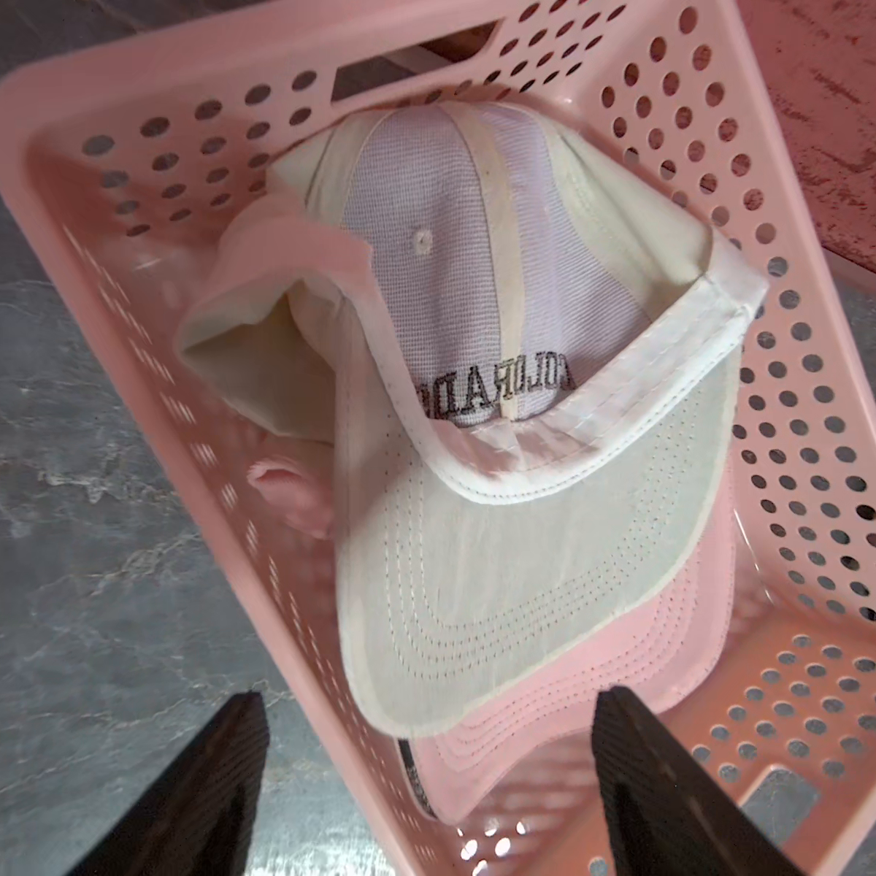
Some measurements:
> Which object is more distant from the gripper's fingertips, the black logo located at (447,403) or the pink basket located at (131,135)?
pink basket
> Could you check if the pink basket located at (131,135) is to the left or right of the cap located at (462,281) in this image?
left
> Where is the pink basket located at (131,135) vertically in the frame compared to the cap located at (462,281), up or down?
up
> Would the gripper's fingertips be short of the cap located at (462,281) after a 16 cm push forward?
No.
